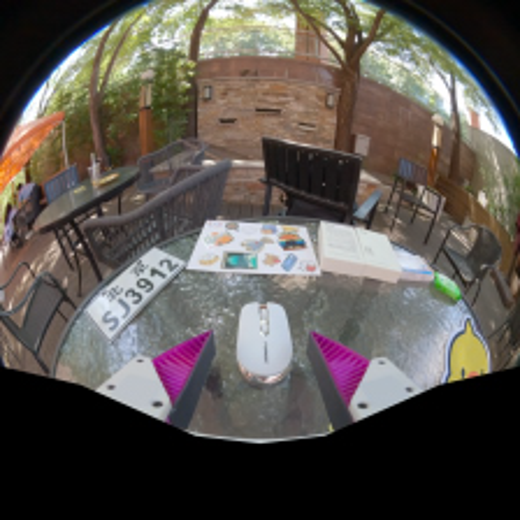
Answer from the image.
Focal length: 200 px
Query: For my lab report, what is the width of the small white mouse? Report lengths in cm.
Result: 5.4 cm.
